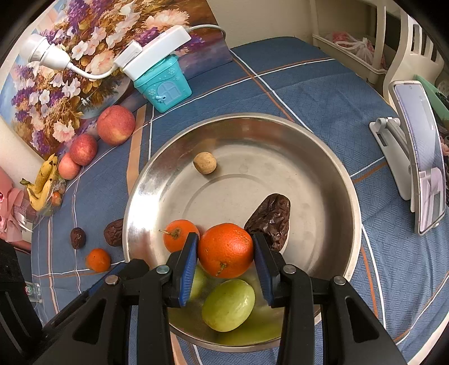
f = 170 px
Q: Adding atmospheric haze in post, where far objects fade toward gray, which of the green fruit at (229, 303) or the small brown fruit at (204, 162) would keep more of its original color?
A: The green fruit
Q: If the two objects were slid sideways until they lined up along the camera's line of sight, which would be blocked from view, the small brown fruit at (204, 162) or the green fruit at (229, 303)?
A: The small brown fruit
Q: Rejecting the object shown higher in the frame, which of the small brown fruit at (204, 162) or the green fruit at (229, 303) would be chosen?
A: The green fruit
